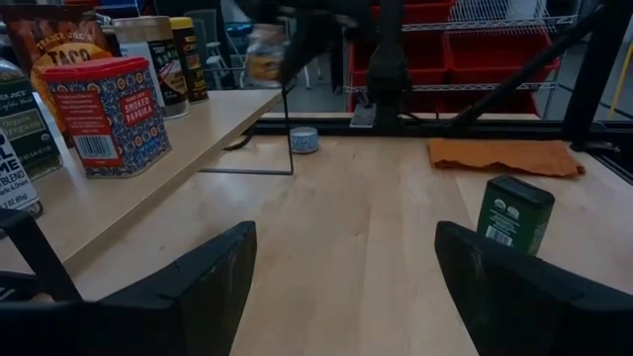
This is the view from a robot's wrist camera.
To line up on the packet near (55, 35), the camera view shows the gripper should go up.
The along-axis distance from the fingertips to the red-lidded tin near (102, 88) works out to 13.3 centimeters.
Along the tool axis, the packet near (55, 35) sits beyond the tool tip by 22.7 centimeters.
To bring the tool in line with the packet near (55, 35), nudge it left.
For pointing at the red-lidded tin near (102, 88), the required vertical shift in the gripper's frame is up.
